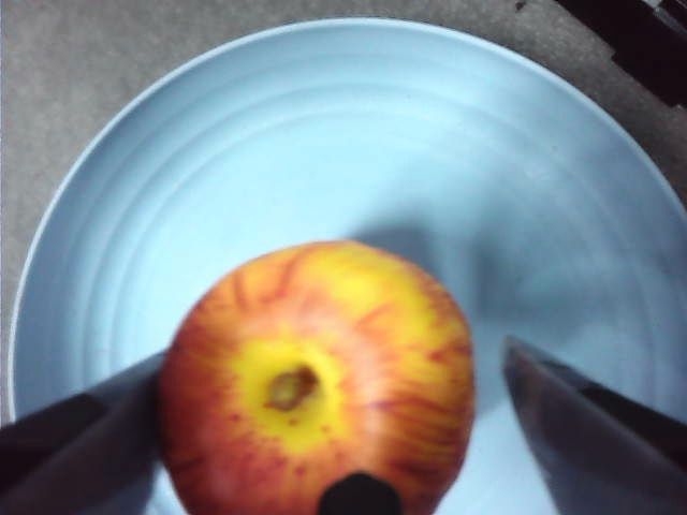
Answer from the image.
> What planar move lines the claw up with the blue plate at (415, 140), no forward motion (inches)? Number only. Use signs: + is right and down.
+0.8, -2.0
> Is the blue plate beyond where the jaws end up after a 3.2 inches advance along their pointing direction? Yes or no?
no
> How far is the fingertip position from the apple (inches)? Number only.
1.8
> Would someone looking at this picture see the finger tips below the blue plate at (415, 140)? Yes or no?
yes
